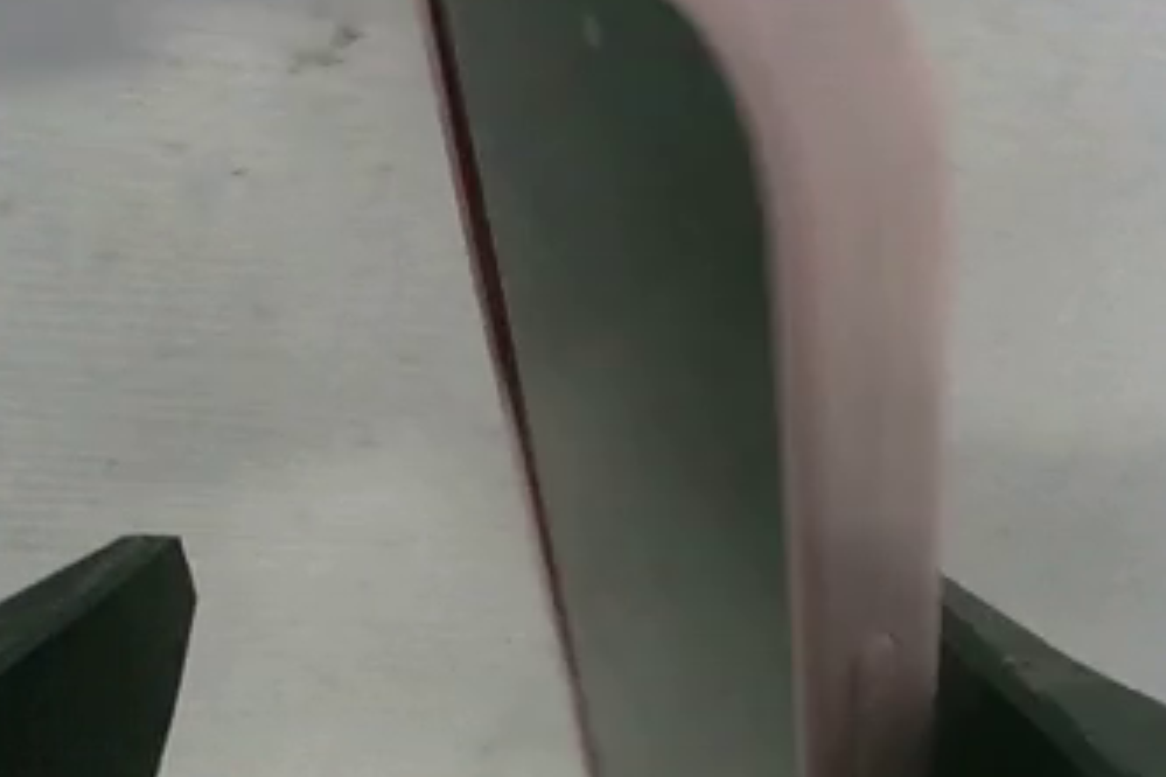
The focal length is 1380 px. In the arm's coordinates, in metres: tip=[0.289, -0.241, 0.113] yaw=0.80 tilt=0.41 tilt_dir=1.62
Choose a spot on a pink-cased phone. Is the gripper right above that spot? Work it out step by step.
Pink-cased phone: at (842, 152)
Spot straight below the gripper: (371, 194)
Error right in the image ≈ 0.014 m
Error up in the image ≈ 0.063 m
Image right, in the arm's axes = (cos(yaw), sin(yaw)) = (cos(0.80), sin(0.80)) = (0.697, 0.717)
Image up, in the arm's axes = (-sin(yaw), cos(yaw)) = (-0.717, 0.697)
Move = error right × image right + error up × image up = 0.014 × (0.697, 0.717) + 0.063 × (-0.717, 0.697) = (-0.035, 0.054) m
Target = tip + move = (0.289, -0.241) + (-0.035, 0.054) = (0.254, -0.187) m
Distance to move = √((-0.035)² + 0.054²) = 0.064 m
Lined up (within 0.02 m)? 0.064 ≥ 0.02, so no
